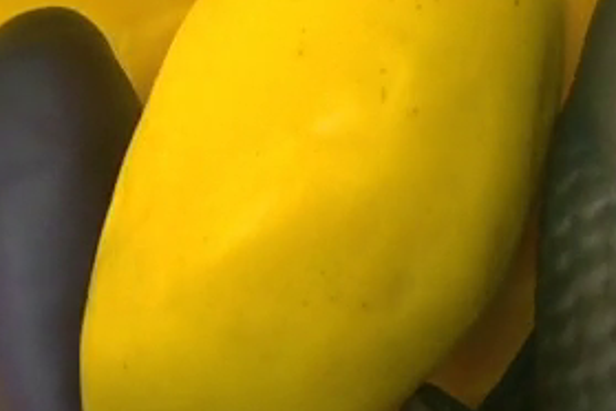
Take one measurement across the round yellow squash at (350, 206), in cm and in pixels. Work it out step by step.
Real span ≈ 5.5 cm
Edge pixels: (141, 121), (505, 270)
Apparent span = sqrt((505 - 141)^2 + (270 - 121)^2) = 393 px
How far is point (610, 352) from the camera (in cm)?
9.8
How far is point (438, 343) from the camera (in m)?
0.120
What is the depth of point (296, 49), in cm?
10.9
